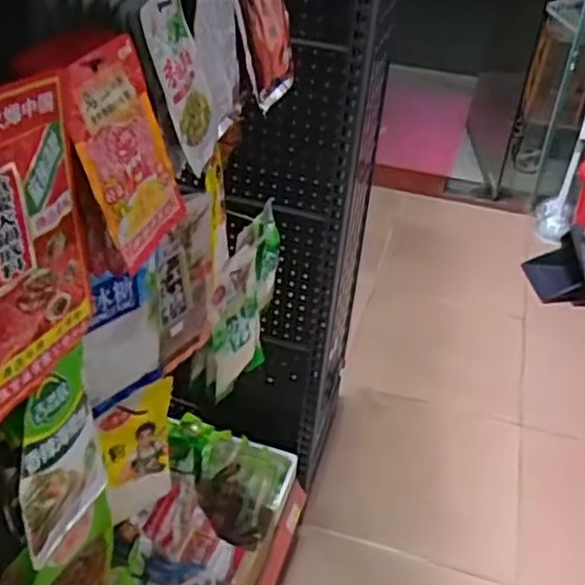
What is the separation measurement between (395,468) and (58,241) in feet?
4.324

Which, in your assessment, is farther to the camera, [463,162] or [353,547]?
[463,162]

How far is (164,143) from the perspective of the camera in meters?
0.615

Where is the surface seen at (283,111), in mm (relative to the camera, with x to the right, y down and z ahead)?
(-14, -284, 1117)

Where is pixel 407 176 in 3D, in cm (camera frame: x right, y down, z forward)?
(40.4, -40.8, 252.9)

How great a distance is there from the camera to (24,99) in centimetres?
44.5

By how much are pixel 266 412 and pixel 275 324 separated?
0.244 metres

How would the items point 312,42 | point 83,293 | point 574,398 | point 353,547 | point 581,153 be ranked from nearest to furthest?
point 83,293 < point 312,42 < point 353,547 < point 574,398 < point 581,153

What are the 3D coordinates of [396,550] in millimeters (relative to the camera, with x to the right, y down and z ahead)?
(215, 534, 1514)

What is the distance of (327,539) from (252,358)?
57.4 cm

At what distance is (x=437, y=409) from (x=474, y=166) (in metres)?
1.152

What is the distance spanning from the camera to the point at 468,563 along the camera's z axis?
1.506m

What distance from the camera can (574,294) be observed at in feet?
7.120

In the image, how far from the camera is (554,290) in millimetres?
2194

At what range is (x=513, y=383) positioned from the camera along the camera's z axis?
1.899 m

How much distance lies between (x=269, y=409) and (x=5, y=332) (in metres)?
1.055

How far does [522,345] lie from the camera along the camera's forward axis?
2.015 m

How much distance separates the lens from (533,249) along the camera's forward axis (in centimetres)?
233.6

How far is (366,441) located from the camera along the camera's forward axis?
5.674 ft

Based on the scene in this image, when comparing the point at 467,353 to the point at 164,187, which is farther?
the point at 467,353

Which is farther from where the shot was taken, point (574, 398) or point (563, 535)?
point (574, 398)

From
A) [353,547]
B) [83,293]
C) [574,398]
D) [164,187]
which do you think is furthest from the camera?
[574,398]

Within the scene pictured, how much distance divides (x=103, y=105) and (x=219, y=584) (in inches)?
34.67
